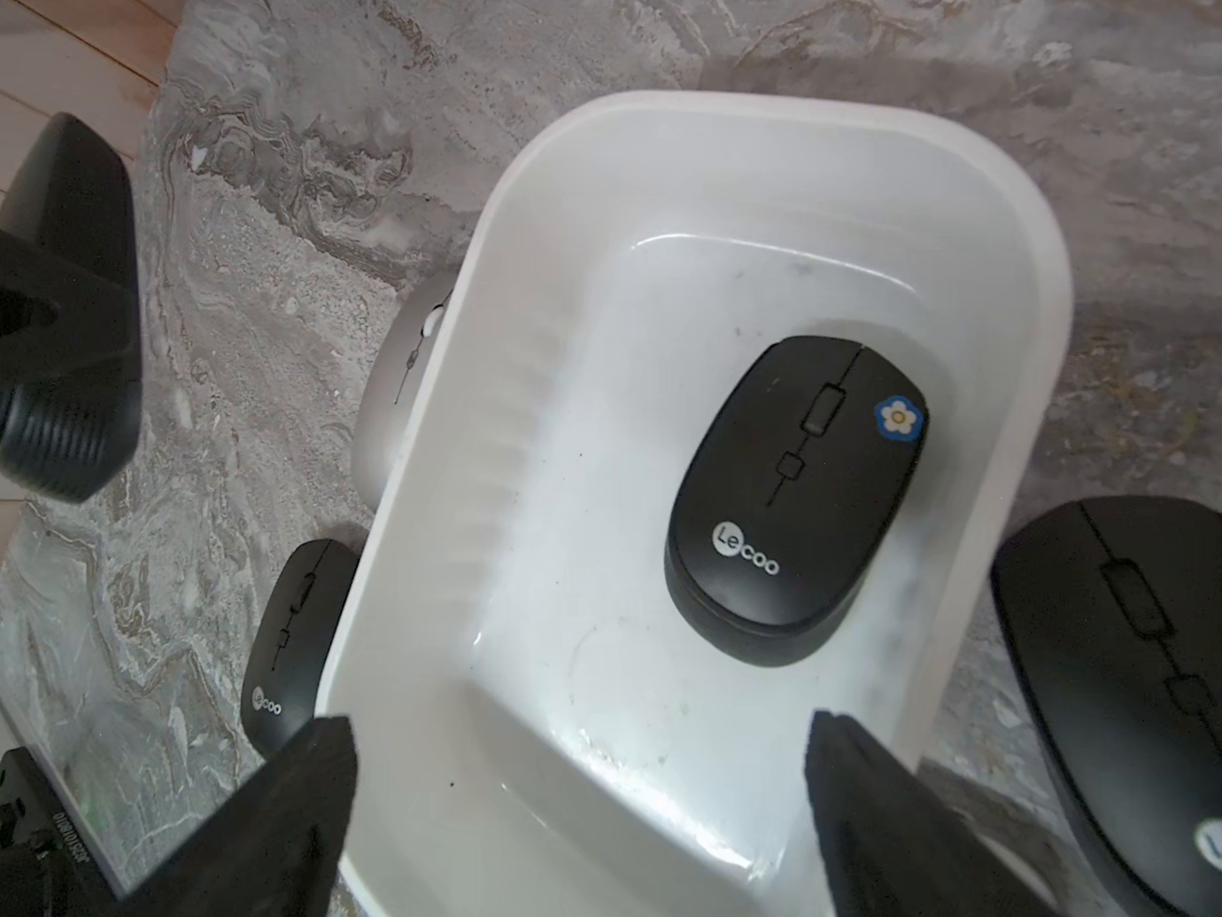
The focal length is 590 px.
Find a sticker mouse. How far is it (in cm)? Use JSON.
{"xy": [792, 502], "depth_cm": 17.1}
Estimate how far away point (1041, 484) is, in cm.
17.0
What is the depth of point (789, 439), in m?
0.177
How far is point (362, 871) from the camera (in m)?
0.183
